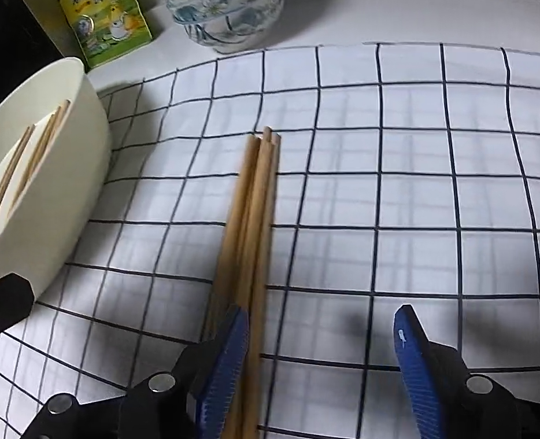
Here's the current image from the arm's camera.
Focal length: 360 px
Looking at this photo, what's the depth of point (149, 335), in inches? 8.2 inches.
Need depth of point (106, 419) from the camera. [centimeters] 7.0 centimeters.
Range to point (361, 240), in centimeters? 19.4 centimeters.
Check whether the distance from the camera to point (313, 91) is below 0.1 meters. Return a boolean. False
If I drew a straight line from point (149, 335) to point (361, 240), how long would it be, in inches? 5.6 inches.
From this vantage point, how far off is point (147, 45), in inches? 16.9 inches.
